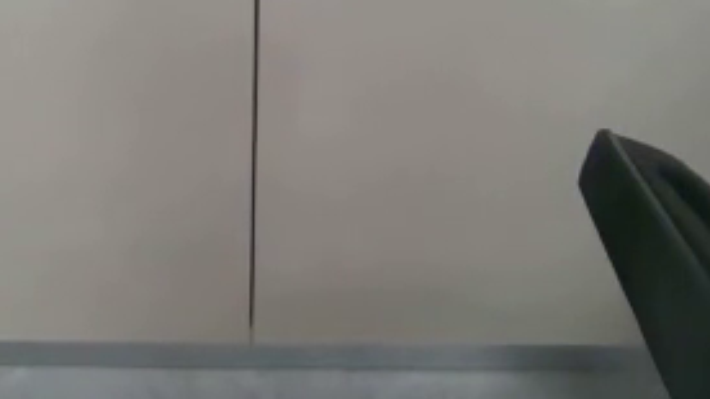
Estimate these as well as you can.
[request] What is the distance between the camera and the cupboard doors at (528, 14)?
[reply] About 53.1 centimetres
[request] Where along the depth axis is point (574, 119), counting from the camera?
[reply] About 59.5 centimetres
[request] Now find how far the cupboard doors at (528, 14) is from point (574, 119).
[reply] About 9.6 centimetres
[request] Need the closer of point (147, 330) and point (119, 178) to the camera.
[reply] Point (119, 178)
